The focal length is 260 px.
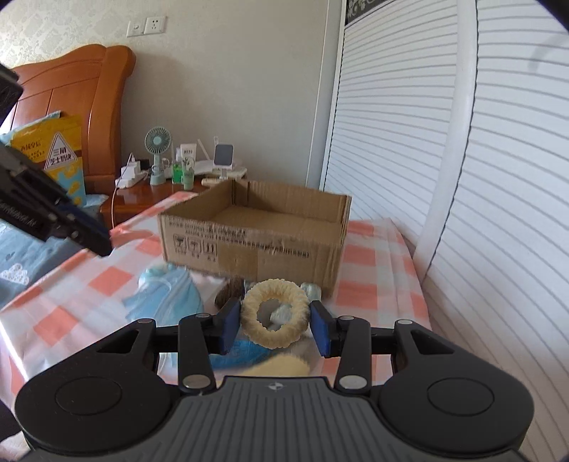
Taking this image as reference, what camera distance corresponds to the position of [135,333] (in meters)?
0.079

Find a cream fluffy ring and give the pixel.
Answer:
(274, 313)

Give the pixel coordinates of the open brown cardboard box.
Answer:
(256, 227)

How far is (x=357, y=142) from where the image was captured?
79.7 centimetres

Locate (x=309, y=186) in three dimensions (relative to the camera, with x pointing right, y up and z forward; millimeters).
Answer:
(154, 266, 1180)

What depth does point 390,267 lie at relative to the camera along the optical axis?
0.414 meters

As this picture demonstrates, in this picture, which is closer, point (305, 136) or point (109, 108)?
point (109, 108)

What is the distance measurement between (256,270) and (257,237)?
0.047 metres

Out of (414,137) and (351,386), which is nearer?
(351,386)

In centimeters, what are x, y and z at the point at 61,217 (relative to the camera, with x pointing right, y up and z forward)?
(-15.4, 1.9, 14.4)

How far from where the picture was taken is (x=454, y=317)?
348 millimetres

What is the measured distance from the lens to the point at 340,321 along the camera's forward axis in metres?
0.098

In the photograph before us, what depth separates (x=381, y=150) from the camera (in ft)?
2.138

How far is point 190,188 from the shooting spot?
2.795ft

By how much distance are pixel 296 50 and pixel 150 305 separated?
1.101m

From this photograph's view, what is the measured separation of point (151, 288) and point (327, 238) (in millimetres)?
308

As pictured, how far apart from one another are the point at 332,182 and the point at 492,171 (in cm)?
77.6

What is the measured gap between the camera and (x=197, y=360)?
0.216ft

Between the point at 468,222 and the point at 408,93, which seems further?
the point at 408,93
